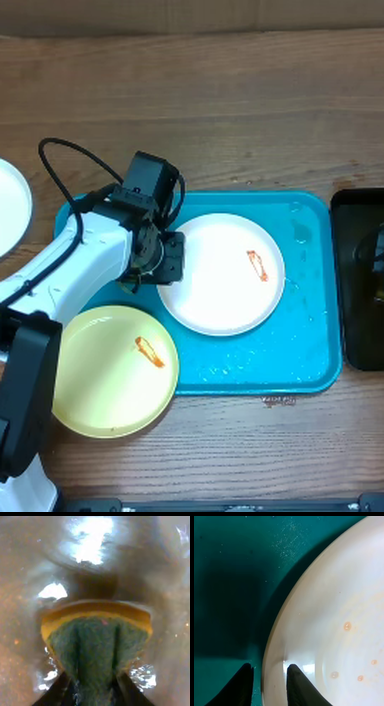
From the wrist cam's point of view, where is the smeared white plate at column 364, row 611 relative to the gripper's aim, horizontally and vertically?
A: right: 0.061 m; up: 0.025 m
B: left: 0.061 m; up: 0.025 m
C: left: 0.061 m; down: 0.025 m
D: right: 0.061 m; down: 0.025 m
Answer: A
